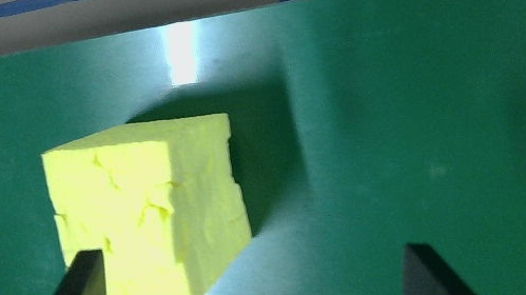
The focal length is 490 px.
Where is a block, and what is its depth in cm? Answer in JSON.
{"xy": [147, 192], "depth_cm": 18.1}
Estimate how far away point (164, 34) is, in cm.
23.2
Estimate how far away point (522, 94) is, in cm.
17.7
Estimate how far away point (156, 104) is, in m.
0.237
